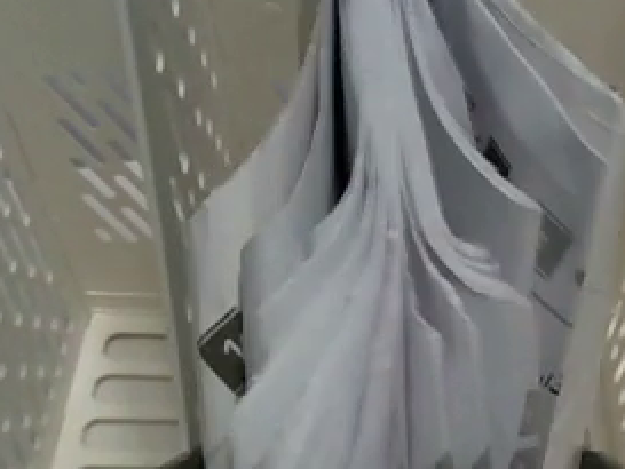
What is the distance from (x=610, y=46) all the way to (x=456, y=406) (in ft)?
0.797

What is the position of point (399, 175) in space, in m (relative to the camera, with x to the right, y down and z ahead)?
(0.011, -0.007, 0.113)

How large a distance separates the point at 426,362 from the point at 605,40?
240 mm

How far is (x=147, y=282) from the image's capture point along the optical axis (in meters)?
0.426

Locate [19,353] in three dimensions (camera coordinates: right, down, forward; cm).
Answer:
(-11.2, 4.7, 36.1)

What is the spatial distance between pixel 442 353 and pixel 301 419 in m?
0.019

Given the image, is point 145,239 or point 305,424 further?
point 145,239

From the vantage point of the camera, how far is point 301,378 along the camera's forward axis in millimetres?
110

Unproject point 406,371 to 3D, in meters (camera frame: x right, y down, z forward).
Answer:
(0.012, 0.017, 0.110)

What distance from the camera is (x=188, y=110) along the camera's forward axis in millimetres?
289

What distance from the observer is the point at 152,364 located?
413 mm

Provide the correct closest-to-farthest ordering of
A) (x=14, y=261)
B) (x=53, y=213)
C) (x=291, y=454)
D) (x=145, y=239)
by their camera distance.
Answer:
(x=291, y=454) → (x=14, y=261) → (x=53, y=213) → (x=145, y=239)

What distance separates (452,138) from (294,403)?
38mm

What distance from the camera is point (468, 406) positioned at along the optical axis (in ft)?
0.360

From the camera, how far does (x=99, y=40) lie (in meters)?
0.336

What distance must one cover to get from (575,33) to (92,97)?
0.176m

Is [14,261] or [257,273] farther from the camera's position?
[14,261]

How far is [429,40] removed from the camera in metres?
0.119

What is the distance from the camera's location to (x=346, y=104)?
118 mm

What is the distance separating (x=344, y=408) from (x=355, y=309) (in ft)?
0.040

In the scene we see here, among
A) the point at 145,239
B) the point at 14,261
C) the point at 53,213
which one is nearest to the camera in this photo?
the point at 14,261

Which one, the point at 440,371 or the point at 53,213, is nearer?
the point at 440,371

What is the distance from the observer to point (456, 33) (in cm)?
12.0
